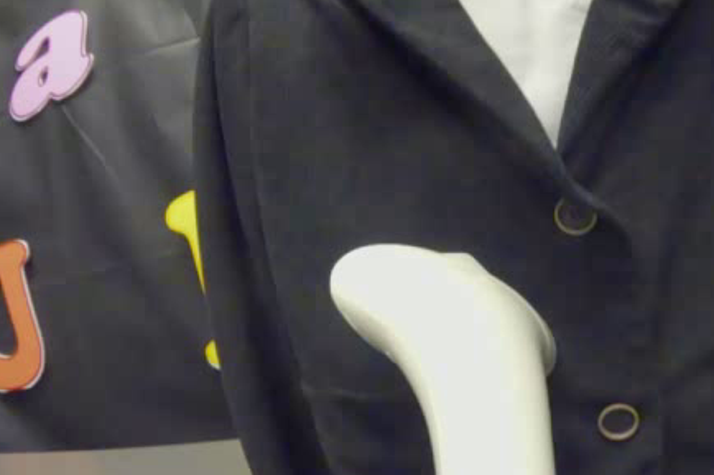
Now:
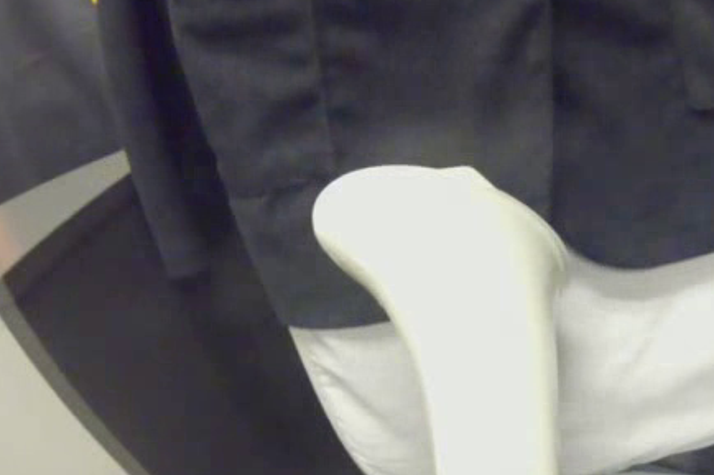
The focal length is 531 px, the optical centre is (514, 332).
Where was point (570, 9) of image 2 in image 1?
[674, 446]
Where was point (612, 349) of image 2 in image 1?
out of view
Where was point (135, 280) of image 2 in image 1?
out of view
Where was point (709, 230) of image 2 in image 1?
out of view
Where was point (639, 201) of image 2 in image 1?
out of view
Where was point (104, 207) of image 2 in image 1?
out of view
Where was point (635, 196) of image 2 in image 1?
out of view
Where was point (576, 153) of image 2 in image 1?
out of view
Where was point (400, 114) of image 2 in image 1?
out of view
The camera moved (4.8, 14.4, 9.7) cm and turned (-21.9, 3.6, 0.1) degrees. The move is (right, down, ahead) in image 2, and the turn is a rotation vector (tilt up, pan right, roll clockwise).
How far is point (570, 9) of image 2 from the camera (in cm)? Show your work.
In image 1: (674, 446)
Lens distortion: too large to triangulate
Depth by eye ≈ 21.5 cm
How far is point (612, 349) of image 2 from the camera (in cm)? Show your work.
In image 1: out of view, so can't triangulate
Depth by eye ≈ 31.2 cm
